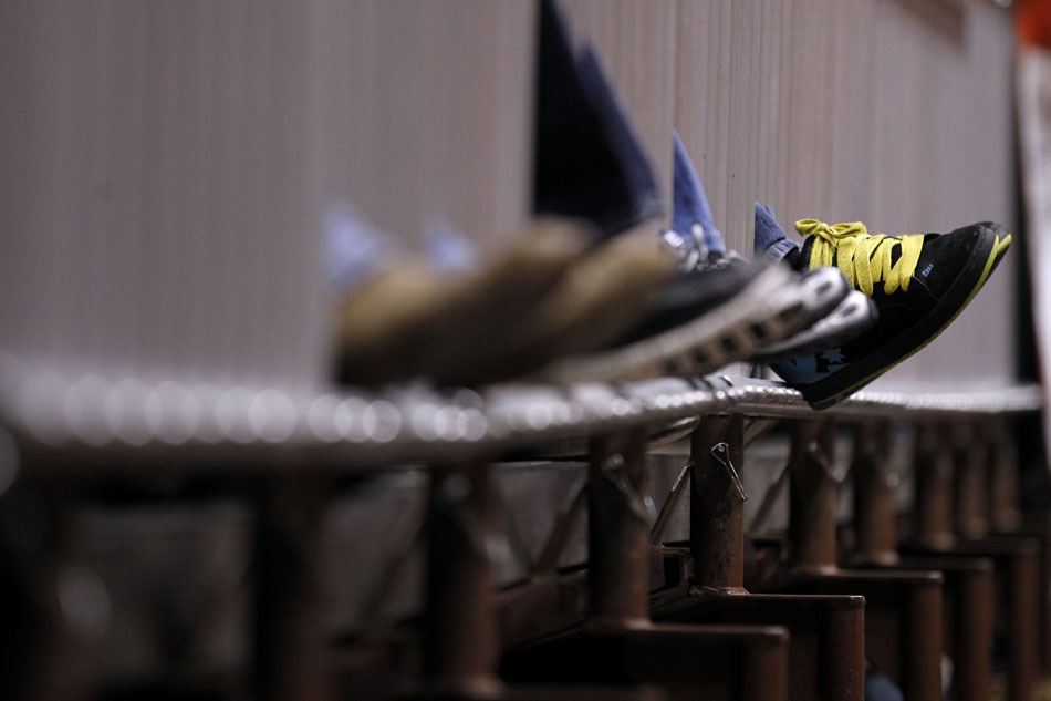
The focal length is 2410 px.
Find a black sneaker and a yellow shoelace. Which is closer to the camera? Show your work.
Black sneaker: pixel (710, 320), depth ≈ 213.8 cm
Yellow shoelace: pixel (863, 254), depth ≈ 284.0 cm
Compare the depths: 213.8 < 284.0
Answer: black sneaker
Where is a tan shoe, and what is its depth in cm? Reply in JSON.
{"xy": [449, 307], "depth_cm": 172.8}
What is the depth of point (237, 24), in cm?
168.8
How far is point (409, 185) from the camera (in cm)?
192.6
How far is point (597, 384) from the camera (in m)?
2.007
